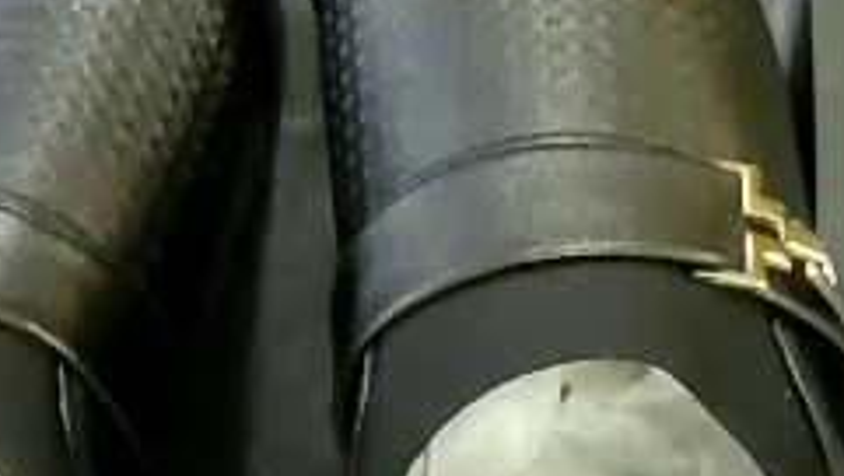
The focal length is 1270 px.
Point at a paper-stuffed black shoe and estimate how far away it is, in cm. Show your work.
Position in the image: (565, 152)
Edge pixels: (341, 330), (831, 271)
Span in the image = √((831 - 341)² + (330 - 271)²) = 494 px
Actual span ≈ 7.5 cm
Distance = focal length × actual span / span in the image = 1270 × 7.5 / 494 = 19.3 cm
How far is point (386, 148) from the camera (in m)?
0.208
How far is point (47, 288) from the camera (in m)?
0.203
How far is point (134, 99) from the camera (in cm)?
23.3
